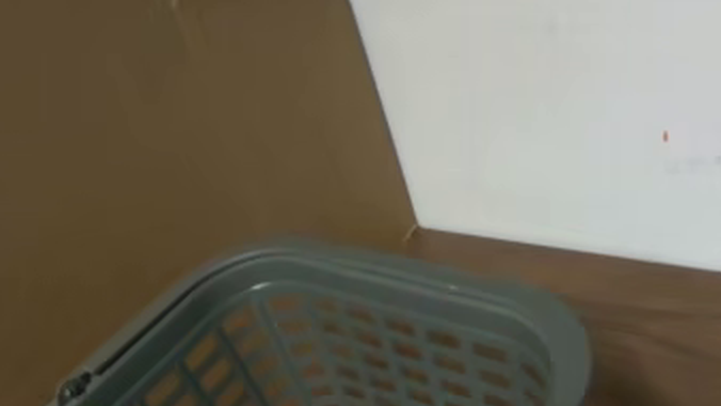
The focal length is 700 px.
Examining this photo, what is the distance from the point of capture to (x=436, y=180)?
0.885m

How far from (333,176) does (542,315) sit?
461 mm

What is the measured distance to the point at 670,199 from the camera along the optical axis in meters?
0.706

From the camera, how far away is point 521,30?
2.293 feet

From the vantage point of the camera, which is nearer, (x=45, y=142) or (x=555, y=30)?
(x=45, y=142)

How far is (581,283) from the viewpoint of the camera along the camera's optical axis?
0.774 metres

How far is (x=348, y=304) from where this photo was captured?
19.04 inches

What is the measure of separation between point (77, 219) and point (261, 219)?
192mm

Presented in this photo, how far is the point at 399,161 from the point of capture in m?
0.902

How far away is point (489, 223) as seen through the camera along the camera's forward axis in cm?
87.5

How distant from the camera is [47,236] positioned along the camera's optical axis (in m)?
0.559

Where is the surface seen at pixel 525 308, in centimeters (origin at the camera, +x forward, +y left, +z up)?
(37.8, -9.3, -5.9)

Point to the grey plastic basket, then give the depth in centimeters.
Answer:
(404, 295), 43.9 centimeters

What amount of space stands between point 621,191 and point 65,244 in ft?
1.780

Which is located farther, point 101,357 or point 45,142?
point 45,142

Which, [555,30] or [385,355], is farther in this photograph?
[555,30]

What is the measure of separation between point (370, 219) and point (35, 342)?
41.1 cm

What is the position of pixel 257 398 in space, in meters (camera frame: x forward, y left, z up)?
(0.541, 0.078, -0.150)
